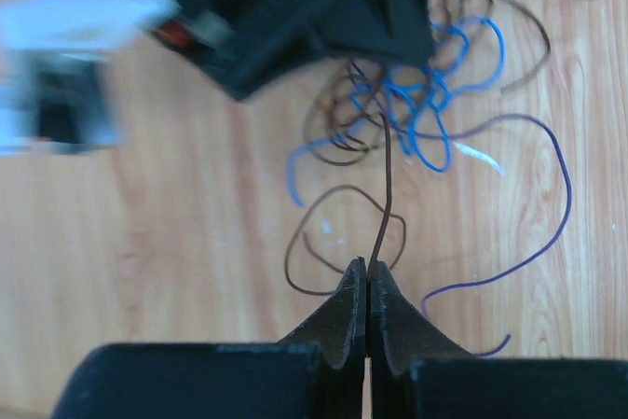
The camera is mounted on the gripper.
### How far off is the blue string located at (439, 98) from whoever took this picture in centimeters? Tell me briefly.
Somewhere near 24.2 cm.

